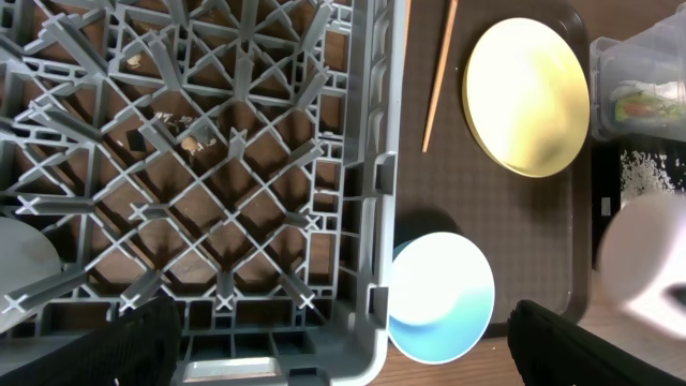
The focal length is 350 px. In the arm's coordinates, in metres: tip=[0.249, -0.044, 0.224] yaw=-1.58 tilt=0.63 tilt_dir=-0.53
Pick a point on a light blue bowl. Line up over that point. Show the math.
Light blue bowl: at (436, 341)
Spot straight below the gripper: (258, 249)
Error right in the image ≈ 0.170 m
Error up in the image ≈ -0.089 m
Image right, in the arm's axes = (cos(yaw), sin(yaw)) = (cos(-1.58), sin(-1.58)) = (-0.009, -1.000)
Image up, in the arm's axes = (-sin(yaw), cos(yaw)) = (1.000, -0.009)
Move = error right · image right + error up · image up = 0.170 · (-0.009, -1.000) + (-0.089) · (1.000, -0.009) = (-0.091, -0.169) m
New position = tip + move = (0.249, -0.044) + (-0.091, -0.169) = (0.158, -0.213) m
Length of the move = √((-0.091)² + (-0.169)²) = 0.192 m
Already lined up (within 0.02 m)? 0.192 ≥ 0.02, so no
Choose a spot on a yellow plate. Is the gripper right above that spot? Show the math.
Yellow plate: at (525, 91)
Spot straight below the gripper: (258, 249)
Error right in the image ≈ 0.307 m
Error up in the image ≈ 0.184 m
Image right, in the arm's axes = (cos(yaw), sin(yaw)) = (cos(-1.58), sin(-1.58)) = (-0.009, -1.000)
Image up, in the arm's axes = (-sin(yaw), cos(yaw)) = (1.000, -0.009)
Move = error right · image right + error up · image up = 0.307 · (-0.009, -1.000) + 0.184 · (1.000, -0.009) = (0.181, -0.309) m
New position = tip + move = (0.249, -0.044) + (0.181, -0.309) = (0.430, -0.353) m
Length of the move = √(0.181² + (-0.309)²) = 0.358 m
Lined up (within 0.02 m)? 0.358 ≥ 0.02, so no
